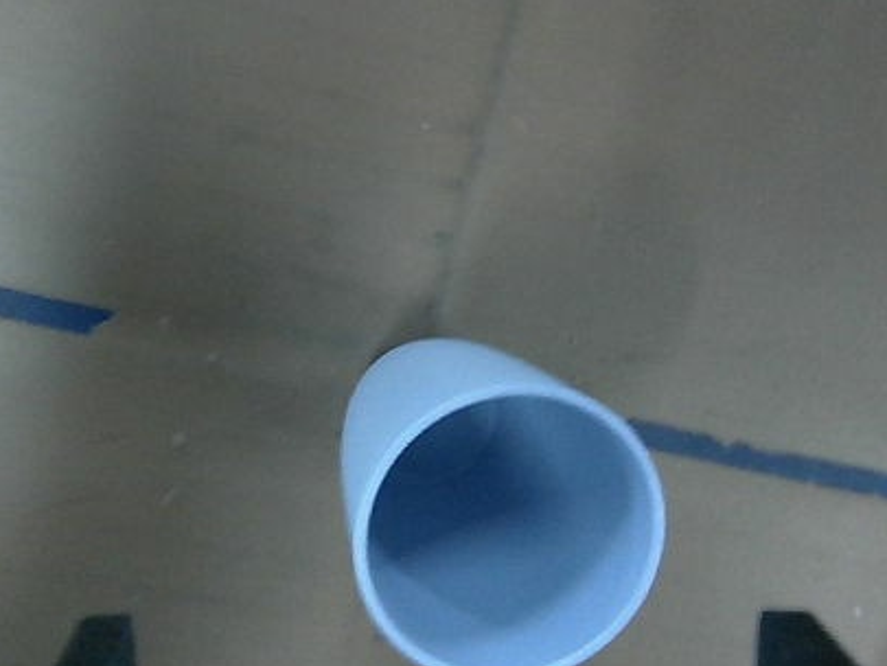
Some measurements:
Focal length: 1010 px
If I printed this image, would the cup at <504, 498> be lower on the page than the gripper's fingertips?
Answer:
No
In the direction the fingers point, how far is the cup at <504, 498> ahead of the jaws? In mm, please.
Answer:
Approx. 163 millimeters
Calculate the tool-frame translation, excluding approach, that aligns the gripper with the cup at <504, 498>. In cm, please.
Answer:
3.0 centimeters right, then 3.6 centimeters down
